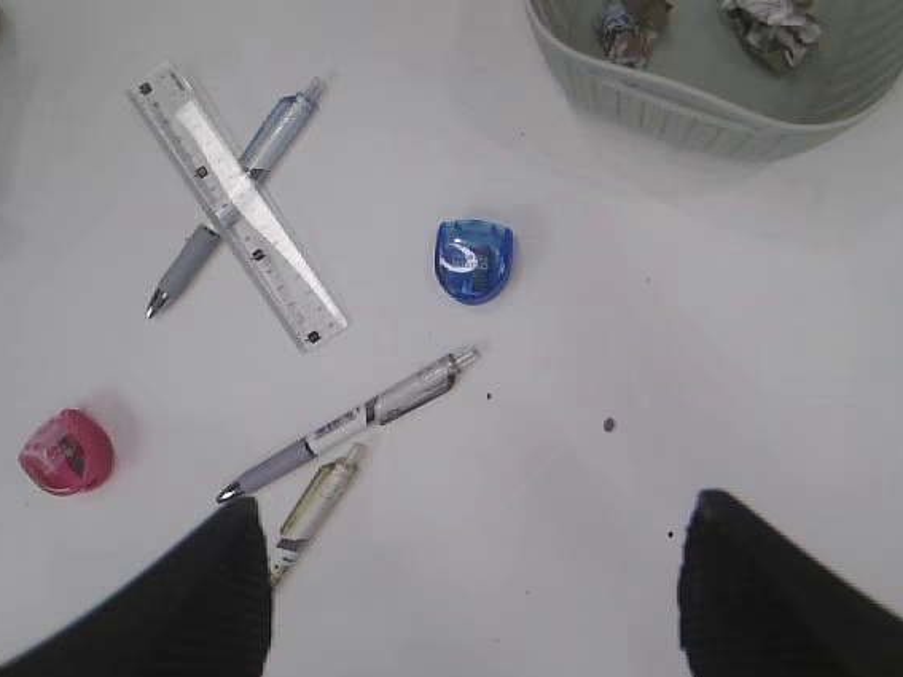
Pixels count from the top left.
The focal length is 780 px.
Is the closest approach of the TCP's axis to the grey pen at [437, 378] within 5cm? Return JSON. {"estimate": false}
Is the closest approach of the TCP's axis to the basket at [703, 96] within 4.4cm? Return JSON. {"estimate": false}
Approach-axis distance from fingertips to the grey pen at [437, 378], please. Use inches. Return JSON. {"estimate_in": 9.6}
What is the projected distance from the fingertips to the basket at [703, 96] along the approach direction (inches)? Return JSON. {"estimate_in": 7.6}
